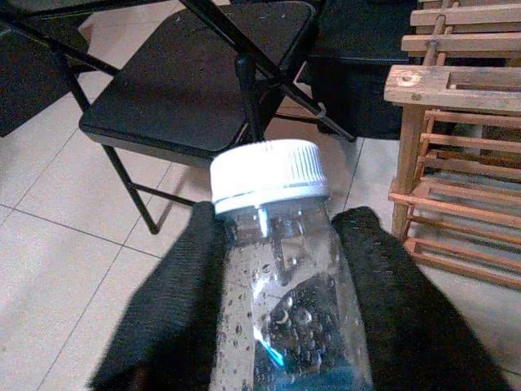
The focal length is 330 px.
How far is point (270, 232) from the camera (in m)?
0.078
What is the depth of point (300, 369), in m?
0.075
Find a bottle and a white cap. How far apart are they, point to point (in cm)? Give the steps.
Bottle: pixel (290, 329), depth ≈ 7.6 cm
White cap: pixel (256, 174), depth ≈ 7.5 cm
Offset in the image plane ≈ 3.7 cm
Depth offset = 7.6 - 7.5 = 0.1 cm
Straight-line distance = √(offset in the image plane² + depth offset²) = √(3.7² + 0.1²) = 3.7 cm
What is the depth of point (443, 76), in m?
0.282
